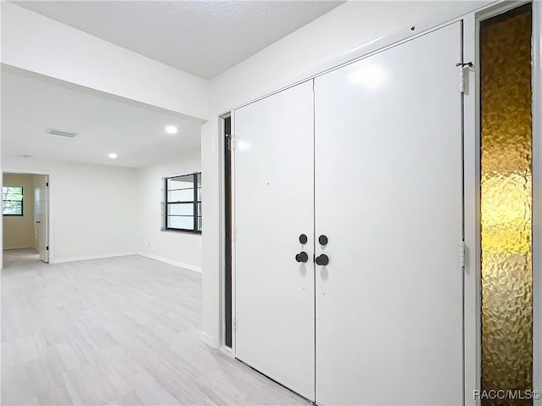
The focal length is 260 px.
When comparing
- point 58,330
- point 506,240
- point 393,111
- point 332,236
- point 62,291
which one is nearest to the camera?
point 506,240

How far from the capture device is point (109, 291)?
4.09 m

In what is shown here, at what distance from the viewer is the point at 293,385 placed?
1.78m

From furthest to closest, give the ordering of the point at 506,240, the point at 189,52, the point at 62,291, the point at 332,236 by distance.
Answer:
1. the point at 62,291
2. the point at 189,52
3. the point at 332,236
4. the point at 506,240

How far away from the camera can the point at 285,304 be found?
6.00 feet

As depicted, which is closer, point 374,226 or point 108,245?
point 374,226

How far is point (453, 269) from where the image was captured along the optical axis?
1.16 meters

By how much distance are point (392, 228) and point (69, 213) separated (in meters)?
7.54

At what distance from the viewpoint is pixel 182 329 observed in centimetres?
279

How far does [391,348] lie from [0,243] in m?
7.44

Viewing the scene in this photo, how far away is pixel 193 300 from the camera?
3.72 m

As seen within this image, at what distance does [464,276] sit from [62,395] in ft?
8.29

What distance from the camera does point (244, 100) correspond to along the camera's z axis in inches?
82.5

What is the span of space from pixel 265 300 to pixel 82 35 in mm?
2218

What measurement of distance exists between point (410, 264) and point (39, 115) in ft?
14.0

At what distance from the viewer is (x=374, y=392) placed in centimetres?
140

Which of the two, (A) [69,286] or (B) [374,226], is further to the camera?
(A) [69,286]

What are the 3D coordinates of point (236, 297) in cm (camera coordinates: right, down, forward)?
(-29, 79, 220)

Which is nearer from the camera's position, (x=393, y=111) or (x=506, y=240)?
(x=506, y=240)

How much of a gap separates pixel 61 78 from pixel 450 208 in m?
2.31

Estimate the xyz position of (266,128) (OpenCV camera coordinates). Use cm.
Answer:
(-3, -55, 194)

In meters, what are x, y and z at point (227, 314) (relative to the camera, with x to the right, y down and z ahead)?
(-0.39, 1.00, 2.37)

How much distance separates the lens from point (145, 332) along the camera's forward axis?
271cm
